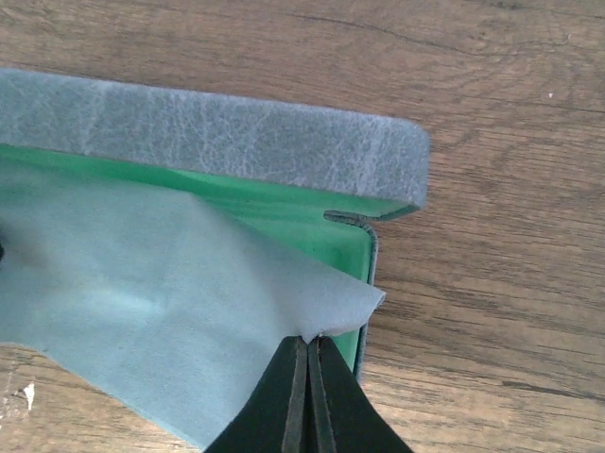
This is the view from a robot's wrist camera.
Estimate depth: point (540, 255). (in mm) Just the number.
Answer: 143
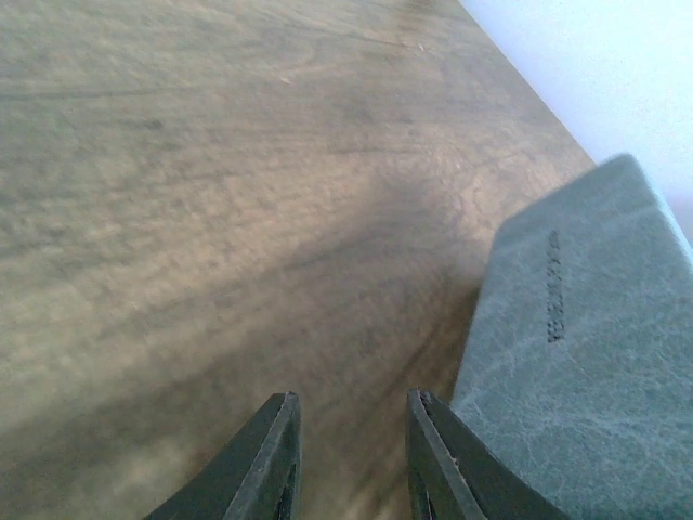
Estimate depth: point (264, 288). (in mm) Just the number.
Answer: 129
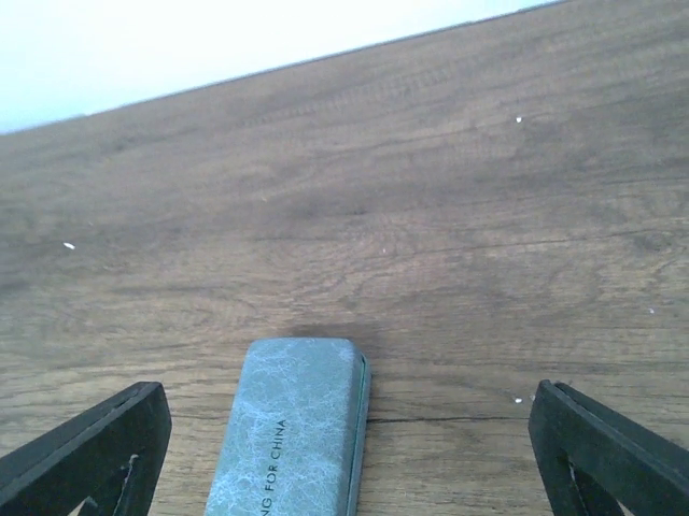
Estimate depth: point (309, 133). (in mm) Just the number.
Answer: 405
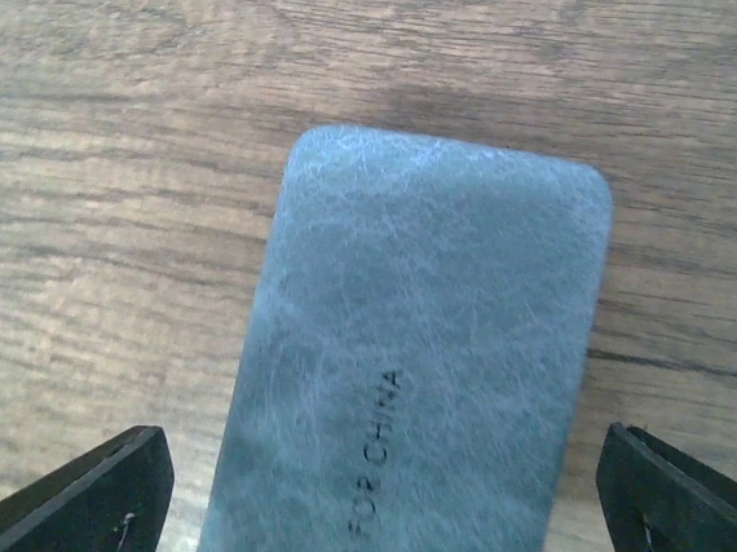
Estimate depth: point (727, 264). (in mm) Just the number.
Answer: 117
